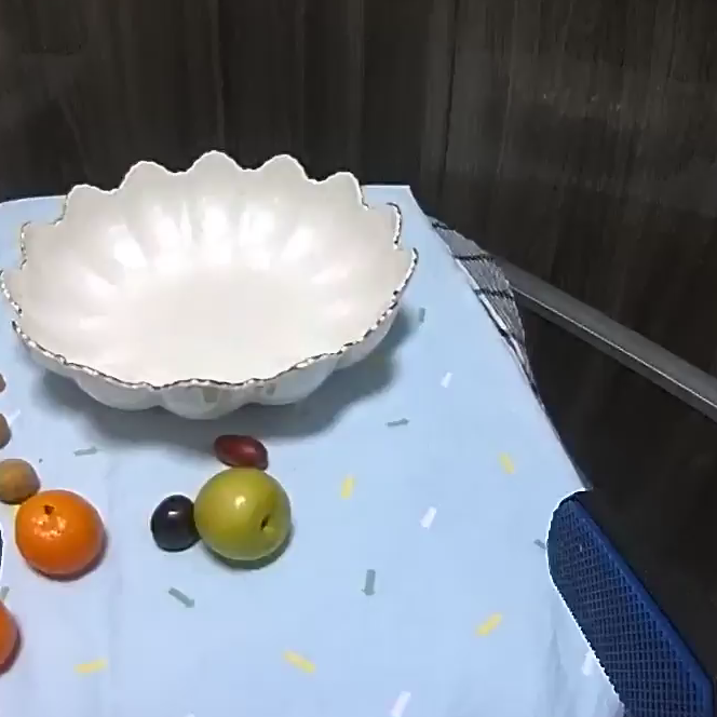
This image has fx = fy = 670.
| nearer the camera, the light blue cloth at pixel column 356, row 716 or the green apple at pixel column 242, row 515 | light blue cloth |
